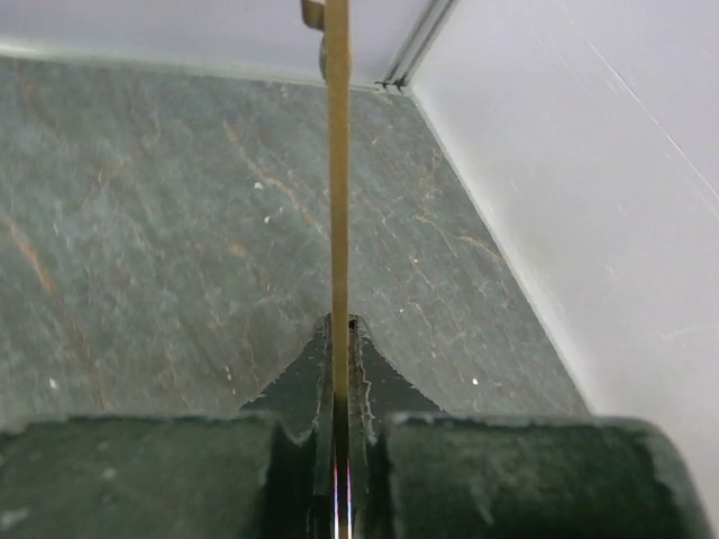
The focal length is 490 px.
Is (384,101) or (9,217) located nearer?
(9,217)

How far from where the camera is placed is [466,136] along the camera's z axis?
741mm

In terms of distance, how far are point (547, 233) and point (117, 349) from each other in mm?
526

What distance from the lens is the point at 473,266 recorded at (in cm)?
63.4

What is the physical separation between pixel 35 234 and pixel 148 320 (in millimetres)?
123

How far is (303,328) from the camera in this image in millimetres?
475

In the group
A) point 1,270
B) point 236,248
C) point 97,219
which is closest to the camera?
point 1,270

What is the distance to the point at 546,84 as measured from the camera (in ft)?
2.058

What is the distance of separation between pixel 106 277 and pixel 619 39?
1.949 feet

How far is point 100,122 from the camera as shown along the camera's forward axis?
50.0 centimetres

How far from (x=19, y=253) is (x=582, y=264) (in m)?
0.602

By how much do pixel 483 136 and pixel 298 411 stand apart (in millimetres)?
700

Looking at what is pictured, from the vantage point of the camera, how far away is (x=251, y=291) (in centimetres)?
47.2

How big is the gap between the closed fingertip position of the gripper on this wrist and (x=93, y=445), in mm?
118

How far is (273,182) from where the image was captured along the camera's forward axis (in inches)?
22.09

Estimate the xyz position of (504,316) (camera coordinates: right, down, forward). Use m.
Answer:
(0.181, 0.058, 0.610)

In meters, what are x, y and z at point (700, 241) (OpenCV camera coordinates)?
(0.352, -0.028, 0.506)

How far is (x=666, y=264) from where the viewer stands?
534 mm

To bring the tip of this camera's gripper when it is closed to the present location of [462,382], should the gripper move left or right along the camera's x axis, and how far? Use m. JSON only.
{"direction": "right", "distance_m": 0.115}

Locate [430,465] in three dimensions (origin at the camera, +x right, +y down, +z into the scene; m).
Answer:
(0.005, 0.013, 0.032)

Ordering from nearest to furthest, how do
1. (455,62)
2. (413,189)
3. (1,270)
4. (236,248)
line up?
1. (1,270)
2. (236,248)
3. (413,189)
4. (455,62)

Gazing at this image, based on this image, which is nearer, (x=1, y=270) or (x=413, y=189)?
(x=1, y=270)

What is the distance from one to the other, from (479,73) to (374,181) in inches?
9.51

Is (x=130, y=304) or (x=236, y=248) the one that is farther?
(x=236, y=248)

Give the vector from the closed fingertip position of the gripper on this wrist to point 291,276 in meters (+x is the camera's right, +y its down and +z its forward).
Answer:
(-0.065, -0.010, 0.352)

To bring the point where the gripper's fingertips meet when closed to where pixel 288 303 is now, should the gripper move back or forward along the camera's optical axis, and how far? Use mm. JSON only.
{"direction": "forward", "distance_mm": 334}

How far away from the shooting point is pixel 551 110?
627 mm
